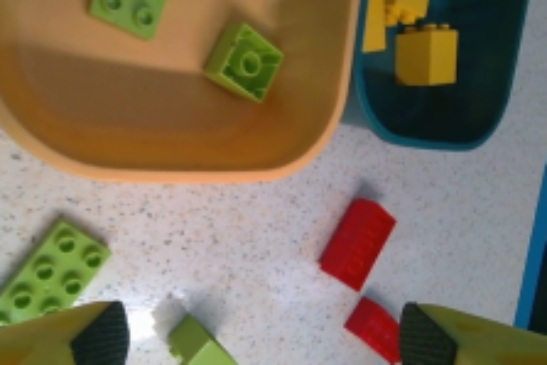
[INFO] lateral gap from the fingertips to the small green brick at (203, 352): Left: 34mm
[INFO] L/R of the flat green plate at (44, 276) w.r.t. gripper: Left
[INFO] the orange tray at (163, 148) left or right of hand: Left
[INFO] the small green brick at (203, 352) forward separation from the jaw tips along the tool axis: 92mm
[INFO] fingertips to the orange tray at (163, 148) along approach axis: 125mm
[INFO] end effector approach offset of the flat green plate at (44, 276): 85mm
